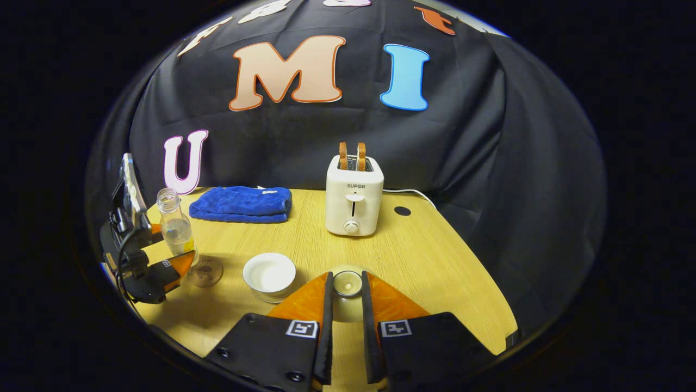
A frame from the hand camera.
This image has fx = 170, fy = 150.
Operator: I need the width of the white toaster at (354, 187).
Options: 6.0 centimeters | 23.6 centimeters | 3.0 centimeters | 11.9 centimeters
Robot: 11.9 centimeters
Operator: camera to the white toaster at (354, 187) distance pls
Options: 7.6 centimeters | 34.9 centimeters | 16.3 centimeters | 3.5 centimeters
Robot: 34.9 centimeters
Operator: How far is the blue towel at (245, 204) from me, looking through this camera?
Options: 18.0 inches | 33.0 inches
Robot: 18.0 inches
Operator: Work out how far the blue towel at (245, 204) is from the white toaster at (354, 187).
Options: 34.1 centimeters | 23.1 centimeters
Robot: 34.1 centimeters
